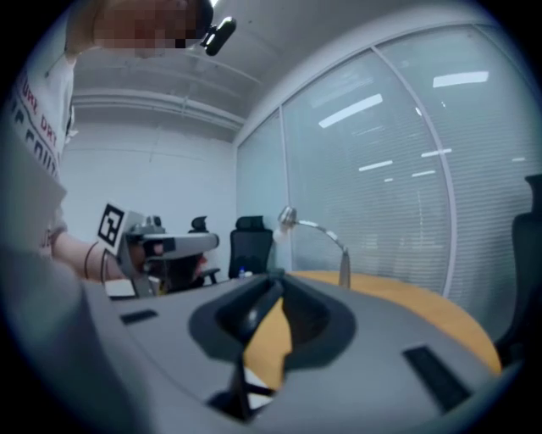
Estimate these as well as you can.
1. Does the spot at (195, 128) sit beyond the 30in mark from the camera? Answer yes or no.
Yes.
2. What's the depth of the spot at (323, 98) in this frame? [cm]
81.0cm.
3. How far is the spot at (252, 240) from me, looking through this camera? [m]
1.280m.
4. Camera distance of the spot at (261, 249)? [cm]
122.0cm.
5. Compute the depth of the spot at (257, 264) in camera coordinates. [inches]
47.0in.
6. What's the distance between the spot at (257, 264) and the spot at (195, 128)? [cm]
246.0cm.
